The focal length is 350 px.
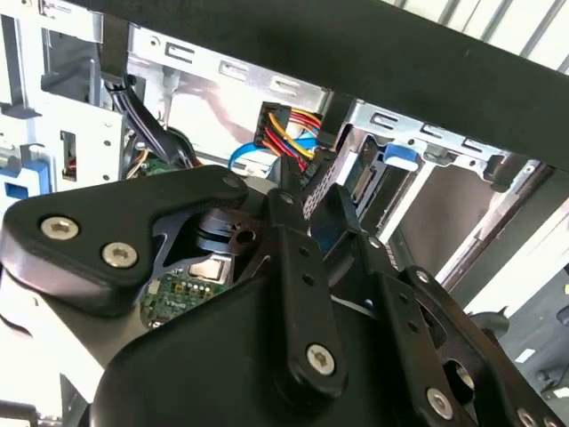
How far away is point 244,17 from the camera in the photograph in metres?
0.13

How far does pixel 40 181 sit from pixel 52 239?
0.443 feet

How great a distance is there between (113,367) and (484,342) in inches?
3.79

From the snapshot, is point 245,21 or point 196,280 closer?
point 245,21

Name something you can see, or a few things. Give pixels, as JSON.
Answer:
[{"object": "black cable connector", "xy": [307, 175]}]

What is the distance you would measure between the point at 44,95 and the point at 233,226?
117mm

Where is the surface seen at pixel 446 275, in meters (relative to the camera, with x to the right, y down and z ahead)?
(0.099, 0.039, 0.212)

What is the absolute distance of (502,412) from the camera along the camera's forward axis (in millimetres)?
79

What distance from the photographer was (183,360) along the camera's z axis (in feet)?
0.20

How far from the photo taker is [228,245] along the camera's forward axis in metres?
0.11

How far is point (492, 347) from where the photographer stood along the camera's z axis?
3.86 inches

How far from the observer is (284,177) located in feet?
0.46

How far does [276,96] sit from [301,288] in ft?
0.32

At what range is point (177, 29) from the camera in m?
0.13

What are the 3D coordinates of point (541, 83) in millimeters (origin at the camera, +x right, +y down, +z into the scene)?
(105, -52, 141)

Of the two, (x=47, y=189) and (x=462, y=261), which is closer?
(x=47, y=189)

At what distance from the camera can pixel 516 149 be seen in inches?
6.22

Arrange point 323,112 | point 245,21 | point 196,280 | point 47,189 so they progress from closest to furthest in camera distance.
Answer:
point 245,21 < point 323,112 < point 47,189 < point 196,280
